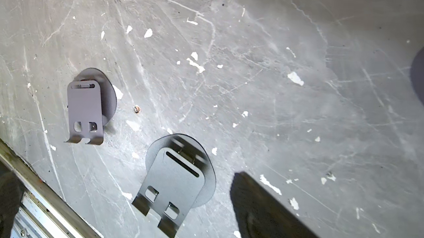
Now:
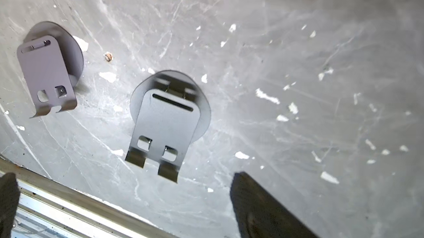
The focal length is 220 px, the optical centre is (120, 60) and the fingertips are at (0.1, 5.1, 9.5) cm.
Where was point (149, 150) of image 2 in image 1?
[154, 201]
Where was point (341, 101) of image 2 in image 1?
[343, 211]
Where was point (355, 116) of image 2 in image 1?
[357, 231]
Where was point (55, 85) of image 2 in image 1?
[90, 120]
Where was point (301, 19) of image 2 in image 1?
[307, 123]
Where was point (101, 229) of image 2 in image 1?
out of view
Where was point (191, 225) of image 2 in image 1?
out of view
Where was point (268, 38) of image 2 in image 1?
[275, 131]
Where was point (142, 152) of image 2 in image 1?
[148, 202]
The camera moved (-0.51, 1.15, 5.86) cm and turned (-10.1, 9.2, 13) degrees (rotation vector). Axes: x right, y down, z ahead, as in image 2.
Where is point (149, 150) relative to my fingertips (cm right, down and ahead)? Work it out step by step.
Match in image 1: (154, 201)
Lens distortion: small
With the camera's turn undone = (154, 201) rotated by (10.1, -9.2, -13) degrees = (141, 143)
Shift in x = 141 - 149 = -8 px, too small to triangulate
Depth by eye ≈ 24.1 cm
Right of the camera ≈ 3.2 cm
Down from the camera ≈ 9.2 cm
Offset = (right, down, depth) - fingertips = (3.2, 9.2, 24.1) - (0.1, 5.1, 9.5) = (3.1, 4.1, 14.6) cm
Between the fingers? no
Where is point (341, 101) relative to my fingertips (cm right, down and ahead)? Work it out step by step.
Match in image 1: (343, 211)
Lens distortion: small
With the camera's turn undone = (343, 211) rotated by (10.1, -9.2, -13) degrees = (287, 107)
Shift in x = 287 - 341 = -54 px
Pixels from centre = 287 - 120 = 167 px
Depth = (focal length × move right - pixels from centre × move ahead) / shift = (220 × (-0.51) - 167 × 5.86) / (-54) = (-112.2 - 978.62) / (-54) = -1090.82 / (-54) = 20.2 cm
Right of the camera ≈ 20.3 cm
Down from the camera ≈ 3.5 cm
Offset = (right, down, depth) - fingertips = (20.3, 3.5, 20.2) - (0.1, 5.1, 9.5) = (20.2, -1.6, 10.7) cm
Between the fingers? no
